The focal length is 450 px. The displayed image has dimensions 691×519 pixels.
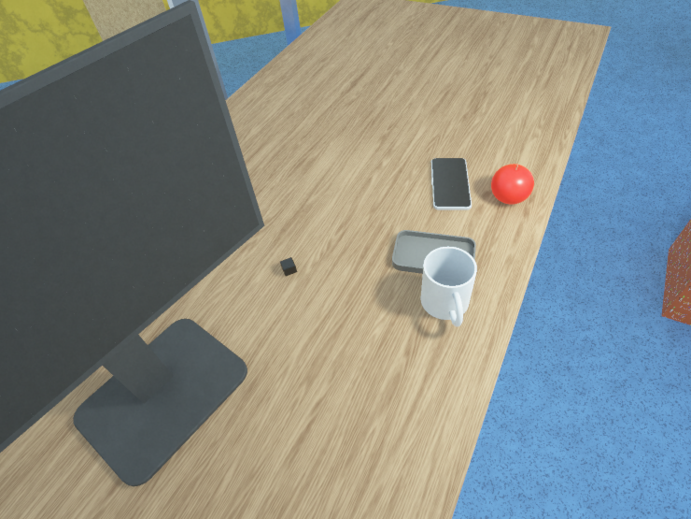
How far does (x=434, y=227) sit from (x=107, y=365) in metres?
0.582

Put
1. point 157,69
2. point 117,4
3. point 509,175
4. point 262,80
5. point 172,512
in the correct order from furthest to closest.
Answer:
1. point 117,4
2. point 262,80
3. point 509,175
4. point 172,512
5. point 157,69

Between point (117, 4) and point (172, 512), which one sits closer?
point (172, 512)

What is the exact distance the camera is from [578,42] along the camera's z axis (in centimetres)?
125.5

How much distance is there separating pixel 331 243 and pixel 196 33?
457 mm

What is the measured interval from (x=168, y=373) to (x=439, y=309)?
0.425 metres

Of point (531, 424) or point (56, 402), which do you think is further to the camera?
point (531, 424)

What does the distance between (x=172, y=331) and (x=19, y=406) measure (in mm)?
265

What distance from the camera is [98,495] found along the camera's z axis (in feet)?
1.988

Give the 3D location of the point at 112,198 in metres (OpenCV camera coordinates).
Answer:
(-0.241, -0.063, 0.473)

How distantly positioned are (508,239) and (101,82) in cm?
67.5

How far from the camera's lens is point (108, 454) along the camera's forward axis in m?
0.629

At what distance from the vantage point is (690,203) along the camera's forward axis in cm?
206.8

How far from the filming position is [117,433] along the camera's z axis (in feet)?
2.122

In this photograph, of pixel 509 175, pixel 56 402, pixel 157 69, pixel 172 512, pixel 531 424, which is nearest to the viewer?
pixel 157 69

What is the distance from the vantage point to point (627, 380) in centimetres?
157.4

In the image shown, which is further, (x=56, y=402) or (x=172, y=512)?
(x=172, y=512)

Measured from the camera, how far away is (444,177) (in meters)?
0.936

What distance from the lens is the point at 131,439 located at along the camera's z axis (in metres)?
0.640

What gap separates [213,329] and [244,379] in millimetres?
113

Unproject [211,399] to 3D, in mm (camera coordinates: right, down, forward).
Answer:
(-196, 205, 668)

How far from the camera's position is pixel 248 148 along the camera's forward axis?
41.91 inches

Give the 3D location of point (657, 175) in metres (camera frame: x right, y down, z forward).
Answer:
(1.521, -0.409, 2.199)
